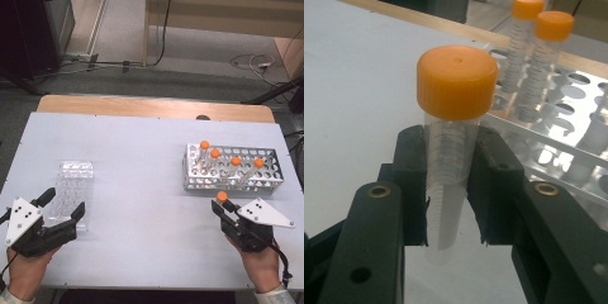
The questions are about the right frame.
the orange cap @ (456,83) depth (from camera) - 6.1 cm
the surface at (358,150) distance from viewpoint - 24.7 cm
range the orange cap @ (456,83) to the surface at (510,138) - 14.3 cm
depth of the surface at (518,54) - 21.2 cm
